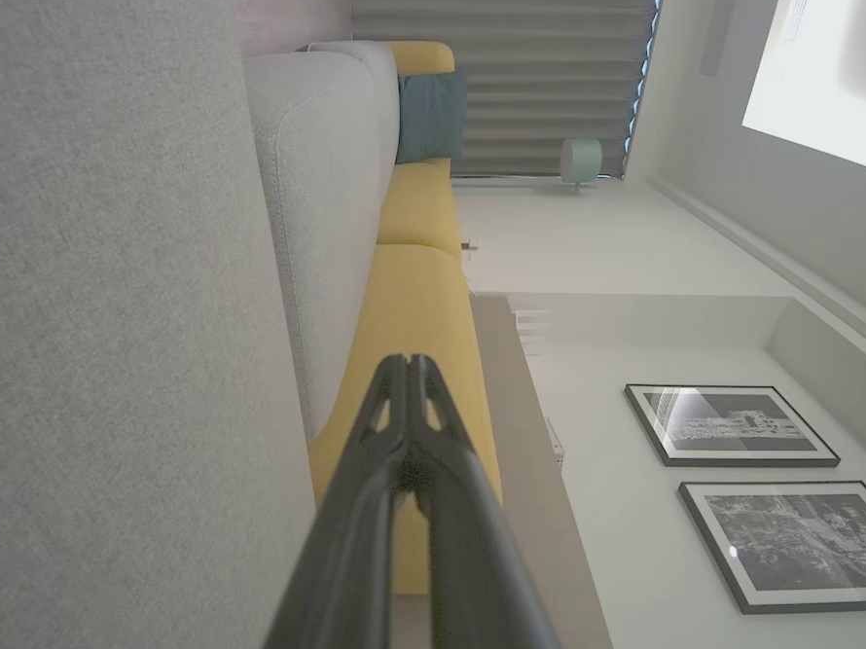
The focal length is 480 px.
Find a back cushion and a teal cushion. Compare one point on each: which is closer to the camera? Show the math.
Back cushion: pixel (329, 235), depth ≈ 72.9 cm
Teal cushion: pixel (432, 91), depth ≈ 257.1 cm
Depths: 72.9 < 257.1
Closer to the camera: back cushion
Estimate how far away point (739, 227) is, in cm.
268.8
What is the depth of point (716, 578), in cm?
127.2
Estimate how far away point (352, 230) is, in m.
0.903
